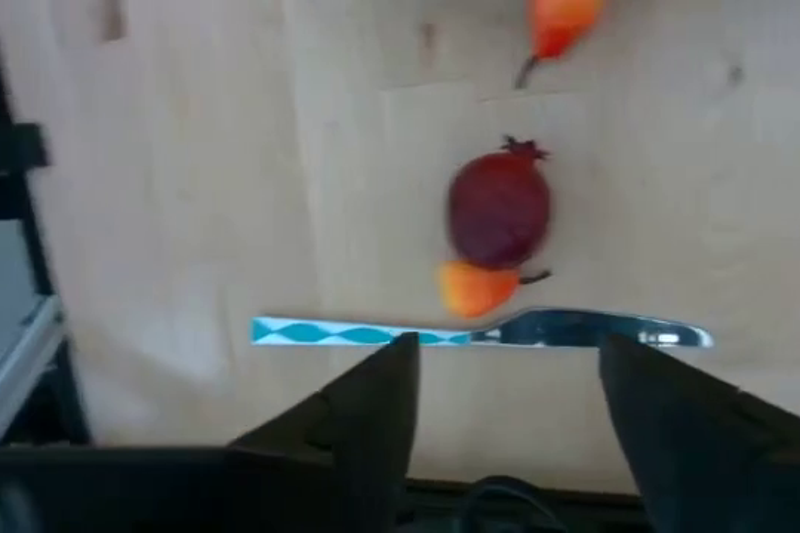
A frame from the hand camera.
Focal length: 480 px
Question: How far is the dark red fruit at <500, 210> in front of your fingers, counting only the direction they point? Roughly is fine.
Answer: 8 cm

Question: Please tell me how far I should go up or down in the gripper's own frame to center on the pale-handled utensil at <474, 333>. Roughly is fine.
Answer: 6 cm down

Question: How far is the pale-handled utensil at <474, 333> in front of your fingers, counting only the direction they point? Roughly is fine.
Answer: 11 cm

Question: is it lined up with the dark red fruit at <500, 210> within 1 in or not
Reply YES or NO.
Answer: YES

